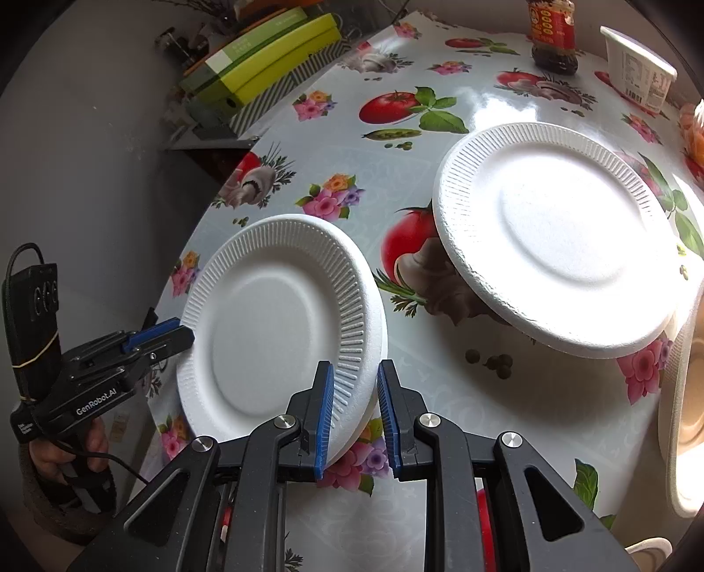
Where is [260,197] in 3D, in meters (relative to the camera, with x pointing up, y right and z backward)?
(0.102, -0.092, -0.248)

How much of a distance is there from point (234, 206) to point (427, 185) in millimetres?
202

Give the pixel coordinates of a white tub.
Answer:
(638, 66)

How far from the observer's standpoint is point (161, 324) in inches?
7.43

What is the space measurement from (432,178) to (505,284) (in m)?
0.100

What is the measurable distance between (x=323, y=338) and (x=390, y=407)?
68mm

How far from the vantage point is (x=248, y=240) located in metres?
0.183

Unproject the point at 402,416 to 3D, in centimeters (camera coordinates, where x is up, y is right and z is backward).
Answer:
(-3.8, 1.6, -8.0)

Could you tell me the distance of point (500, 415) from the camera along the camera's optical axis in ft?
0.357

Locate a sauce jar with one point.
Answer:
(551, 35)

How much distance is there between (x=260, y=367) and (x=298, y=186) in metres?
0.162

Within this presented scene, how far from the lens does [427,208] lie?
167mm

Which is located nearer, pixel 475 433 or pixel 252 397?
pixel 475 433

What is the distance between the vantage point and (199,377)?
17.7cm

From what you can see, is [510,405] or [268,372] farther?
[268,372]

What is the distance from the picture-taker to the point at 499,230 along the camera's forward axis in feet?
0.433

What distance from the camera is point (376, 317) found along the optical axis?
127 mm

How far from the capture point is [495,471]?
2.34 inches

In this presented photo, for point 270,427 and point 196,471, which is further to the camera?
point 270,427
